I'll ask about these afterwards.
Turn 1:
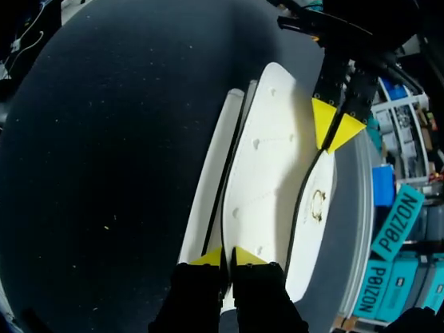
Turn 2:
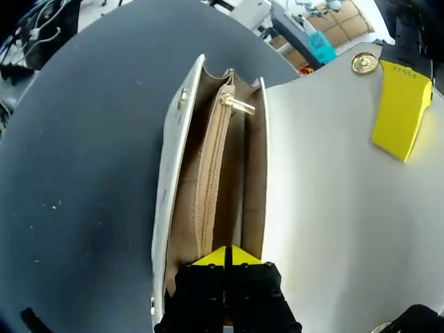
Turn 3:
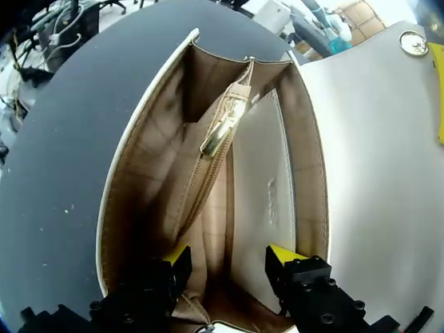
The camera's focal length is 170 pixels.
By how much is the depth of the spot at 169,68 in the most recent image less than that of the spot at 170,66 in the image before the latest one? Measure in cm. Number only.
16.4
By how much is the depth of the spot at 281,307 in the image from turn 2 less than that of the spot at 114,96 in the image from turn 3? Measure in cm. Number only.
12.0
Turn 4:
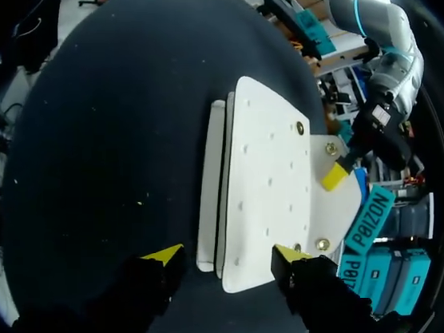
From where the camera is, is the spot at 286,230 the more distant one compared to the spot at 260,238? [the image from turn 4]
yes
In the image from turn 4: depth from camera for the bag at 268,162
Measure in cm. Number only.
15.2
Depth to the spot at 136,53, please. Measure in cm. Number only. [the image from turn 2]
20.5
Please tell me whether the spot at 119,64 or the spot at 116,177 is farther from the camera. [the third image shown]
spot at 119,64
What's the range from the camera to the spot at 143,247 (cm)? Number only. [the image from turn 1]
10.6
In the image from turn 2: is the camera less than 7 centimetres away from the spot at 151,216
no
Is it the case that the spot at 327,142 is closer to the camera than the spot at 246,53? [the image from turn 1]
yes
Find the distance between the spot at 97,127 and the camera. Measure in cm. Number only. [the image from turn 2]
16.1
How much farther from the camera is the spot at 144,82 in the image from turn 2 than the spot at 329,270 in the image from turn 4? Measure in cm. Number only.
14.7
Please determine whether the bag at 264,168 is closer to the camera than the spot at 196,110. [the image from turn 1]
yes
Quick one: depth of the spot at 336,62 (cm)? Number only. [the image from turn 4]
228.5
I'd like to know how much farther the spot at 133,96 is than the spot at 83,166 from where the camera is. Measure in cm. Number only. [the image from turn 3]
4.2
